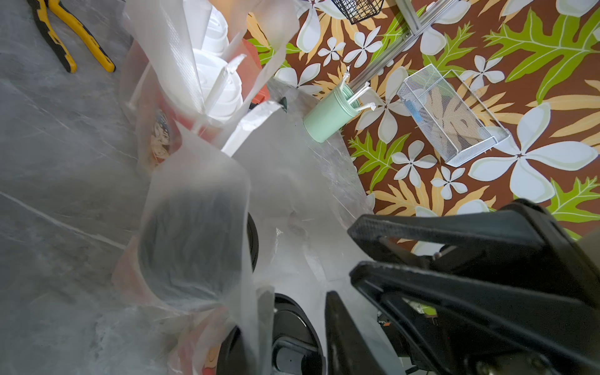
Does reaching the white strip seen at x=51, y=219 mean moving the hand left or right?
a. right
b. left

b. left

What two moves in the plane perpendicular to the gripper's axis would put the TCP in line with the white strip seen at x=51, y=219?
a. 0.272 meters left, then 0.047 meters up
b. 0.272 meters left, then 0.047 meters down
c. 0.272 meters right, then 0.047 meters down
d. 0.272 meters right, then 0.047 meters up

b. 0.272 meters left, then 0.047 meters down

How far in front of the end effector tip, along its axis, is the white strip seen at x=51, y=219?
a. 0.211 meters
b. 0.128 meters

b. 0.128 meters

